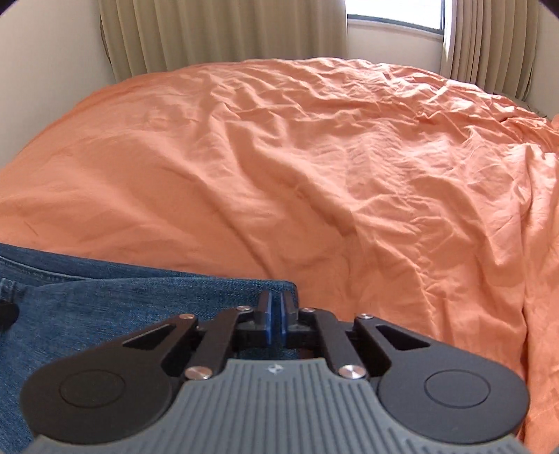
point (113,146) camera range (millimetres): 304
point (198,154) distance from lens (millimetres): 262
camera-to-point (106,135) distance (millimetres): 349
